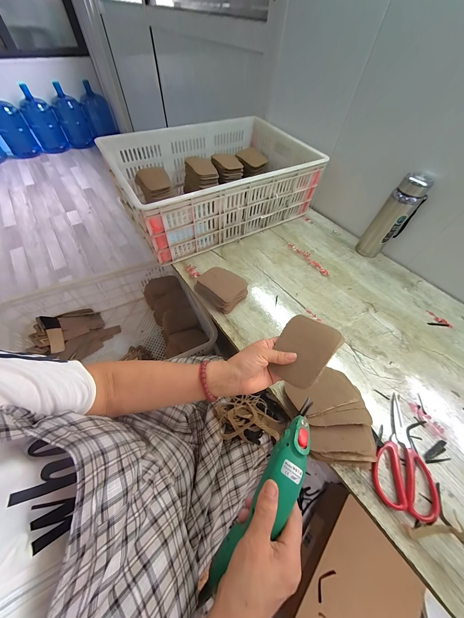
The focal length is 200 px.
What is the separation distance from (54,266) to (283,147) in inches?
61.93

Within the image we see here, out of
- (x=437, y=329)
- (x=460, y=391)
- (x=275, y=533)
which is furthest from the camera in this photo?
(x=437, y=329)

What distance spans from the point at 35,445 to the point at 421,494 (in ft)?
1.84

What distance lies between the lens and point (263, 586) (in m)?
0.19

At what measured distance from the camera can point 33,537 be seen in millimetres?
147

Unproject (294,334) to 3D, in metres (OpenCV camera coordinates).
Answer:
(0.108, 0.045, 0.351)

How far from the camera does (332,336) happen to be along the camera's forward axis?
1.062ft

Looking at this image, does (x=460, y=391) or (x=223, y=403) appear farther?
(x=460, y=391)

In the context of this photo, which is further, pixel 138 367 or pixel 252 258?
pixel 252 258

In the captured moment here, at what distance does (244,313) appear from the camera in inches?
20.81

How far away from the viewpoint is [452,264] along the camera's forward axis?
58.2 centimetres

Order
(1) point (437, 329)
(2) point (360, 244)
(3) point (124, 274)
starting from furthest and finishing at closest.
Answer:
(3) point (124, 274), (2) point (360, 244), (1) point (437, 329)

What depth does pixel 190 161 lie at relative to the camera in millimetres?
775

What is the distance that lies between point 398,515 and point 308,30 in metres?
1.30

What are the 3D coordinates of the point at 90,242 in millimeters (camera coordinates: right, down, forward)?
(-1099, -516, 1575)

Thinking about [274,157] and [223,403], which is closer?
[223,403]

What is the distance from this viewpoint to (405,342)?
50.9 centimetres

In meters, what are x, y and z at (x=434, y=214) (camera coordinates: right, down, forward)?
(0.556, -0.261, 0.559)

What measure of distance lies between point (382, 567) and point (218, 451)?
0.65 meters

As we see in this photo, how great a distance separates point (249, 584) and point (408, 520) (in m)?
0.31

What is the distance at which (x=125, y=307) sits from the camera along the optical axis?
0.92m

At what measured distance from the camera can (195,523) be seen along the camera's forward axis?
31.7 centimetres

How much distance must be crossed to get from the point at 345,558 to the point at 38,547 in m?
0.84
